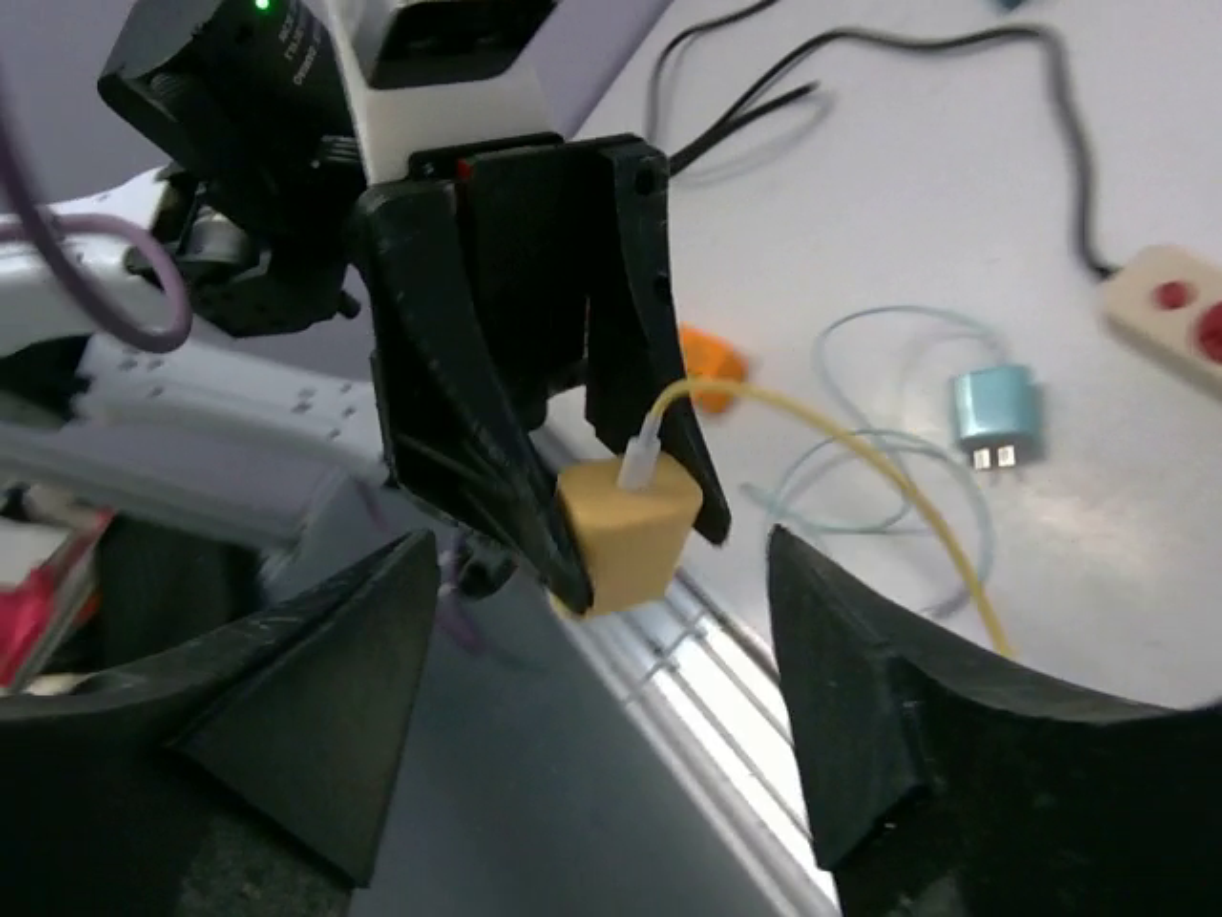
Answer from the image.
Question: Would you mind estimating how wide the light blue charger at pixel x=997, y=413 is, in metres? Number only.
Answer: 0.049

